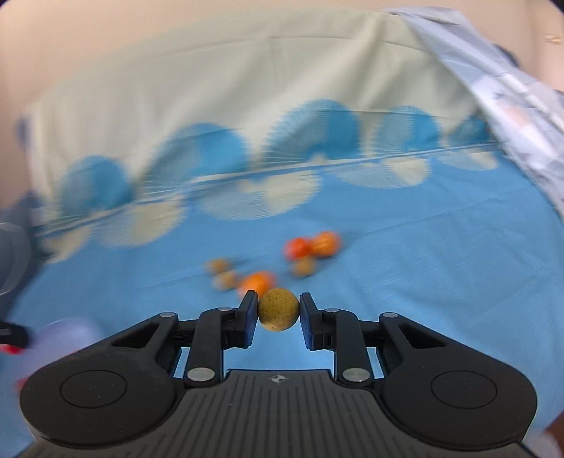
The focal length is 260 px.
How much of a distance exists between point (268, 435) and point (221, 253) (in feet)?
1.27

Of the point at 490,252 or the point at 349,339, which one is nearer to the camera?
the point at 349,339

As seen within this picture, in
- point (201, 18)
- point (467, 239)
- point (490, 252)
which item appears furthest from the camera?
point (201, 18)

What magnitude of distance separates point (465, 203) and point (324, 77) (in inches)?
16.38

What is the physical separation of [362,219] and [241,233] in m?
0.21

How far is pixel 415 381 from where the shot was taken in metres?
0.05

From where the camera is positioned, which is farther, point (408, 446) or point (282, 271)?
point (282, 271)

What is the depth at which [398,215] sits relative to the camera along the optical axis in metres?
0.43

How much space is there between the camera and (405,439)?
0.03m

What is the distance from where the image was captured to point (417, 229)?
39.1 centimetres

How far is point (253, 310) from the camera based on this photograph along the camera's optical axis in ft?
0.37

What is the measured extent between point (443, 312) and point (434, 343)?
0.24 meters

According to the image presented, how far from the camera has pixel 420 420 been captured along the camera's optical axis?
1.49 inches

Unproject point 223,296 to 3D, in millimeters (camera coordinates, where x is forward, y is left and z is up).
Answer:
(338, 74, -80)

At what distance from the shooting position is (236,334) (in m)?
0.09

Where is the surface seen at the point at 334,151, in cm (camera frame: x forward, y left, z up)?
(59.7, -12.9, 20.2)

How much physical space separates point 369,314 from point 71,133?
0.74 metres

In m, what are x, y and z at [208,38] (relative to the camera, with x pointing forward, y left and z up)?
(0.468, 0.165, 0.459)

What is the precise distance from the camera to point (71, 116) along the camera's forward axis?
452 millimetres

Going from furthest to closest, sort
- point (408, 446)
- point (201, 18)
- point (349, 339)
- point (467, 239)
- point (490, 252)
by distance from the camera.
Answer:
1. point (201, 18)
2. point (467, 239)
3. point (490, 252)
4. point (349, 339)
5. point (408, 446)

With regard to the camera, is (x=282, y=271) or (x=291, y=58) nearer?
(x=282, y=271)

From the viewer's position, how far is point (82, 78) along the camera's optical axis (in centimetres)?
42.6

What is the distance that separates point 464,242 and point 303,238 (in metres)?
0.26
